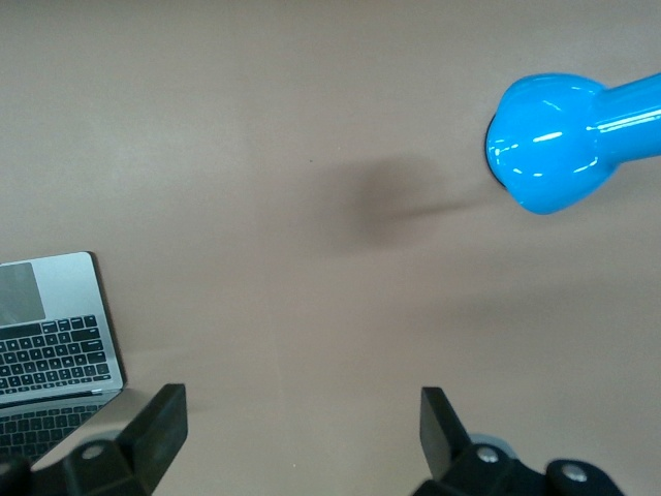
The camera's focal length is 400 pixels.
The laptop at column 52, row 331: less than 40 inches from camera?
Yes

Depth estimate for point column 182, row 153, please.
21.5 inches

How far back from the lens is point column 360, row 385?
23.7 inches

